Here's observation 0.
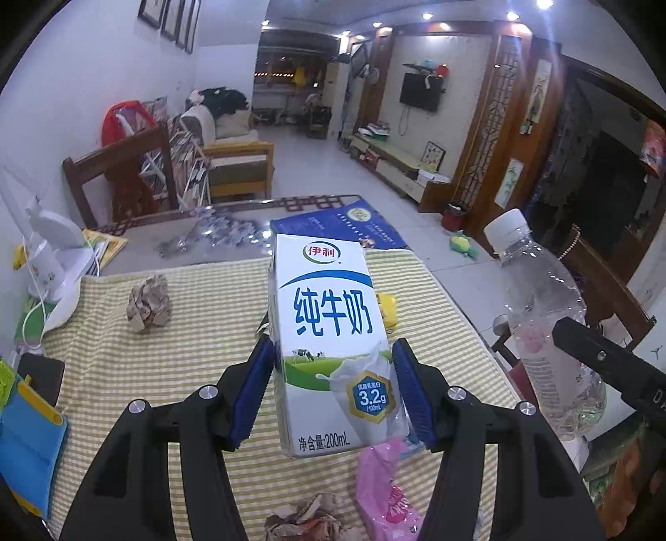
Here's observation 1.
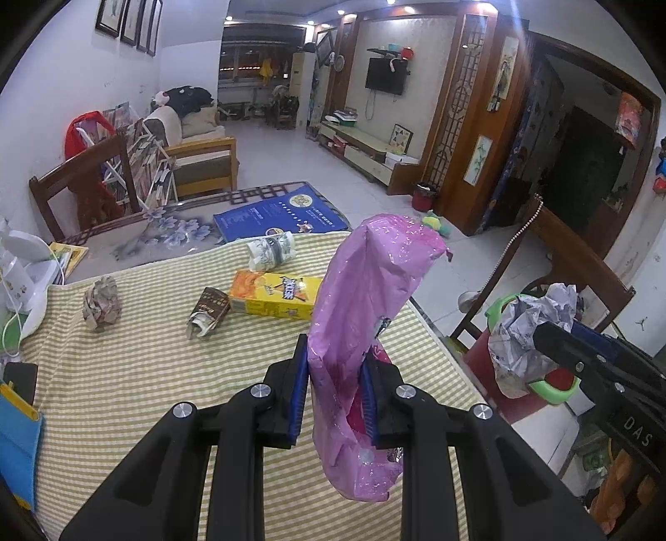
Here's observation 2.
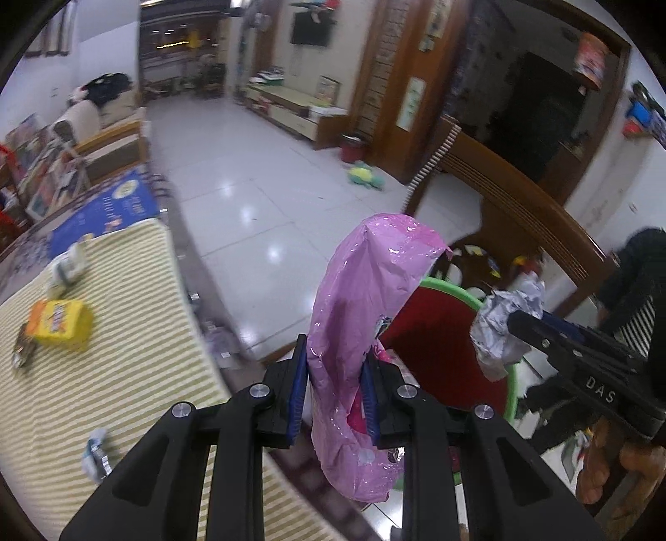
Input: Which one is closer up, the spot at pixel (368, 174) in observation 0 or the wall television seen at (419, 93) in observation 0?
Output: the wall television seen at (419, 93) in observation 0
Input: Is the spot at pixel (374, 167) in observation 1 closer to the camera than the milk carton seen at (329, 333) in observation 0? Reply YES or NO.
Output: NO
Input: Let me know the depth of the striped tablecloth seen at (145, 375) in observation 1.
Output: ~0.26m
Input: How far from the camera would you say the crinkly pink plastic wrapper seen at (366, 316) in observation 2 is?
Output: ~0.09m
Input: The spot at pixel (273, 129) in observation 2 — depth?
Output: ~2.46m
